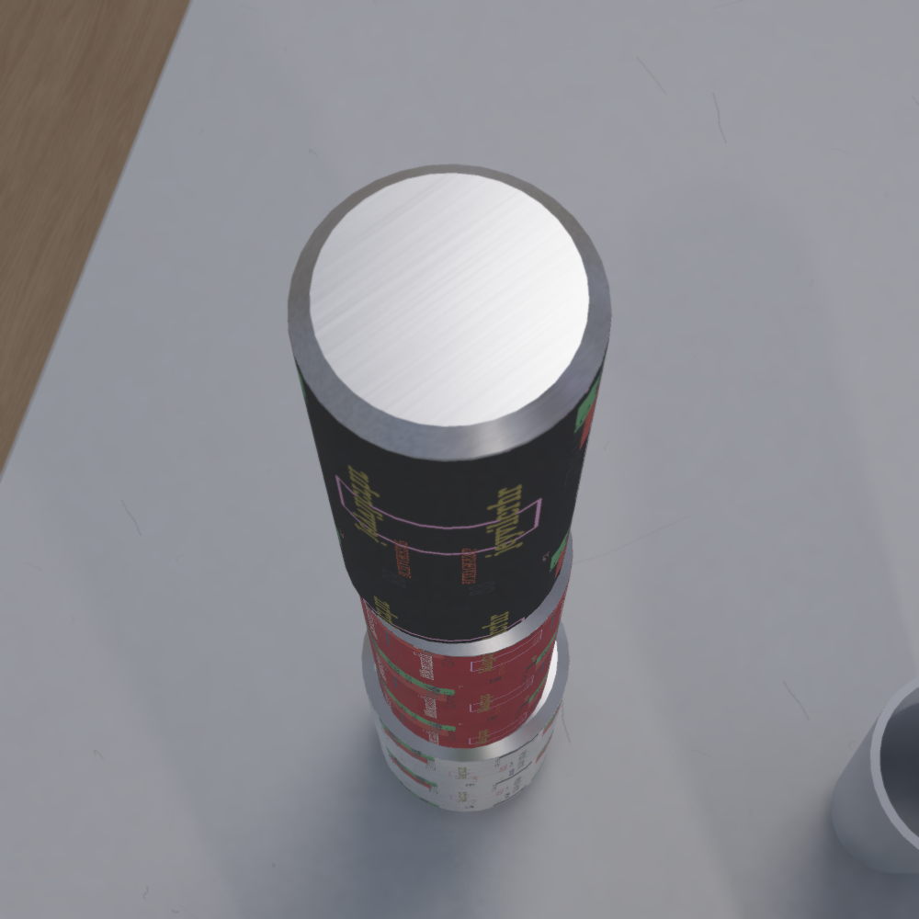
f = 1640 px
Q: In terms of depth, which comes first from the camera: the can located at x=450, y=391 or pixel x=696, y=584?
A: the can located at x=450, y=391
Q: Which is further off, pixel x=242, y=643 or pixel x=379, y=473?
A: pixel x=242, y=643
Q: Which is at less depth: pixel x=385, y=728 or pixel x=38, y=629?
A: pixel x=385, y=728
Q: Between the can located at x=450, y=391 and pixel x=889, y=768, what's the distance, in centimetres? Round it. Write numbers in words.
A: forty-two centimetres
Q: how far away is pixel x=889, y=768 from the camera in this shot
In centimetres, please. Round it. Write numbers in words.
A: sixty-two centimetres
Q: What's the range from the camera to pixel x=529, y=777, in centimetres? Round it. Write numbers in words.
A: sixty-one centimetres
